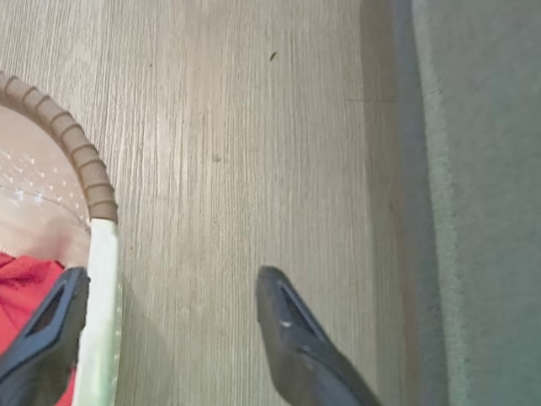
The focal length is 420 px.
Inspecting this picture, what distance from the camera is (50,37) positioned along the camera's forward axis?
32.5 centimetres

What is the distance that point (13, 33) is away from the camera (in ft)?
1.053

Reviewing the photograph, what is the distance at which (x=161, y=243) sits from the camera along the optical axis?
11.55 inches

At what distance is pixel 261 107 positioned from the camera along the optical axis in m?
0.330

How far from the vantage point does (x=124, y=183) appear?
0.988 ft

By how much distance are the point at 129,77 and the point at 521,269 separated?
28.7 cm

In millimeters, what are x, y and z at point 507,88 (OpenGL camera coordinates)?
(73, 36, -152)

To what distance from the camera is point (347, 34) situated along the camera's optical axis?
1.158 feet

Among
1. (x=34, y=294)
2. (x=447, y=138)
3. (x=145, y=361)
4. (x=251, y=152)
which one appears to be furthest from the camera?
(x=251, y=152)

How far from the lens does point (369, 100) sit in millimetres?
337

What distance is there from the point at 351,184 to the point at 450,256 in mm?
149

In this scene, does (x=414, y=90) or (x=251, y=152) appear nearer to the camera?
(x=414, y=90)

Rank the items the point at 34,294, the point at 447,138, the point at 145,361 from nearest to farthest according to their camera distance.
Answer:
the point at 447,138 → the point at 34,294 → the point at 145,361

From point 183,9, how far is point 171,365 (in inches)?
11.23

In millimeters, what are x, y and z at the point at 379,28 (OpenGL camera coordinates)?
(82, 137, -355)

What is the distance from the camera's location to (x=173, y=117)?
12.57 inches

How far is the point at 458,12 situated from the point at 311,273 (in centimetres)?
17.8

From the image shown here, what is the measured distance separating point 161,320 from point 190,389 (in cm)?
4.9

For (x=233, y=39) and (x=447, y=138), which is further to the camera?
(x=233, y=39)

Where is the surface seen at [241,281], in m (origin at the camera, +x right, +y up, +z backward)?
(-0.020, -0.055, -0.293)

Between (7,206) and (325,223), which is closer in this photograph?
(7,206)

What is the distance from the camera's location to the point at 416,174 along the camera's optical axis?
201 millimetres

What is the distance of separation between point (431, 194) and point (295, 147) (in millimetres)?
150
